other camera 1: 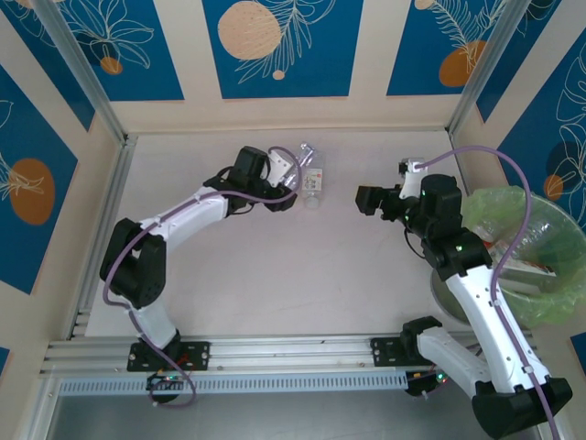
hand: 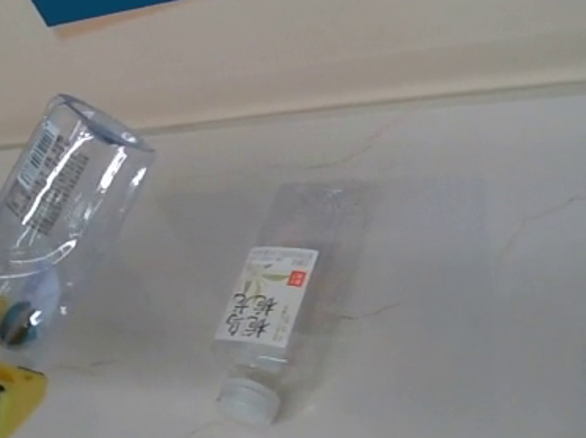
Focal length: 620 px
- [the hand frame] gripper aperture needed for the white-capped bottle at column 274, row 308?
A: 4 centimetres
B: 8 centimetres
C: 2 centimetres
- B
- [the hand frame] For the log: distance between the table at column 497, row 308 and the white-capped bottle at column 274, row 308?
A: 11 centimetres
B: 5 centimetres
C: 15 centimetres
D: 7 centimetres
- C
